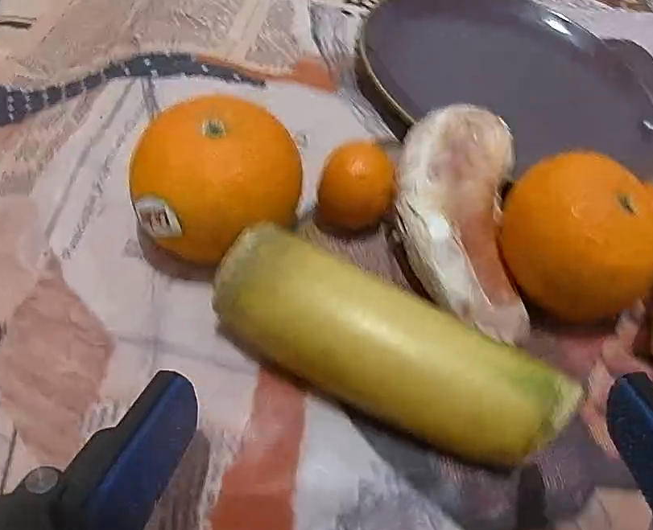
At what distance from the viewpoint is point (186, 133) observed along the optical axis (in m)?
0.154

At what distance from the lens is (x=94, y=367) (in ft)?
0.500

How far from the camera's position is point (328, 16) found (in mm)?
279

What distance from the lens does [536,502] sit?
13.9 centimetres

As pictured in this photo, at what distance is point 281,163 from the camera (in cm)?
16.5

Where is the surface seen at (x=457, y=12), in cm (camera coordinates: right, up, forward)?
(8.4, 16.9, 29.2)

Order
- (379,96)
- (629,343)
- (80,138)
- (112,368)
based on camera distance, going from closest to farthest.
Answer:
1. (112,368)
2. (629,343)
3. (80,138)
4. (379,96)

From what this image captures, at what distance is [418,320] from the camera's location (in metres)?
0.139

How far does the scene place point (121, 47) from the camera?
249 mm

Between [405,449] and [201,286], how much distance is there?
8.8cm

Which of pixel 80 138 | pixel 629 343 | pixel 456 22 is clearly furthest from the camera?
pixel 456 22

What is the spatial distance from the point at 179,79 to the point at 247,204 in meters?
0.108

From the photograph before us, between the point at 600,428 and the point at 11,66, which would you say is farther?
the point at 11,66

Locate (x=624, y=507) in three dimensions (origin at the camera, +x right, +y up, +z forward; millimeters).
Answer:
(101, -89, 137)

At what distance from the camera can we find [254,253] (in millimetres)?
147

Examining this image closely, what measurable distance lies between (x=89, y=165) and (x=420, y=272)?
144 mm

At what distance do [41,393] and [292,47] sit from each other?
21.6 cm

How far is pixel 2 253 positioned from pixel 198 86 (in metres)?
0.118

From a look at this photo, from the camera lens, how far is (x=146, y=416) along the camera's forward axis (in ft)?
0.309

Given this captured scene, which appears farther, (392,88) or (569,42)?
(569,42)

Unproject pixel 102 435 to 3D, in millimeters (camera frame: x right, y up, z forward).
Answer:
(-44, -33, 86)

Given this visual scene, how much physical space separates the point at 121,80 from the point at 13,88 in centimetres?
10.1
